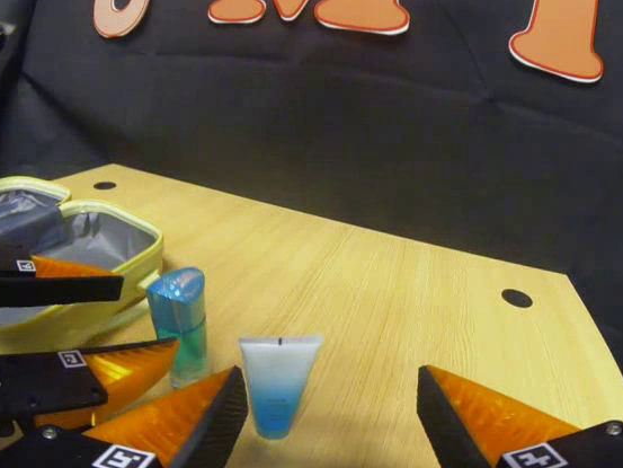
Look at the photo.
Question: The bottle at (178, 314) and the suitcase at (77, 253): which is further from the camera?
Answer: the suitcase

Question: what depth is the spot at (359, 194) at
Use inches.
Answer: 24.9 in

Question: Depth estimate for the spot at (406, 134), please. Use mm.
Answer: 544 mm

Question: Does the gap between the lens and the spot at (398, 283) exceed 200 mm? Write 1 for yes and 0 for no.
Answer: 1

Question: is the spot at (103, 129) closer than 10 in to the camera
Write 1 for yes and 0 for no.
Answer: 0

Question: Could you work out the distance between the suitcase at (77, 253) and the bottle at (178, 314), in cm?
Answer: 32.4 cm

